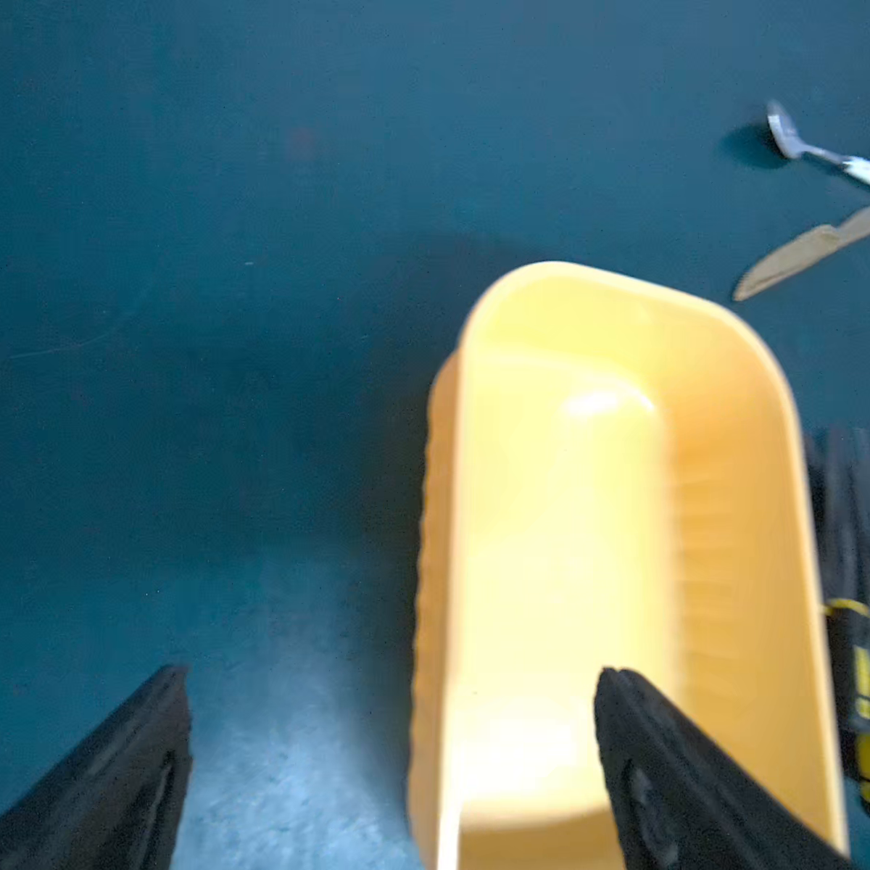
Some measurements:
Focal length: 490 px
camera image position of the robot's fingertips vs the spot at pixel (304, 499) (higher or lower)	lower
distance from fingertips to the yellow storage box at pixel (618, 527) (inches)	7.4
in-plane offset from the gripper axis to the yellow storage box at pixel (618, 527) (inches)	4.4 to the right, 2.7 down
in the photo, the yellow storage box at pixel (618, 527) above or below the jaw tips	above
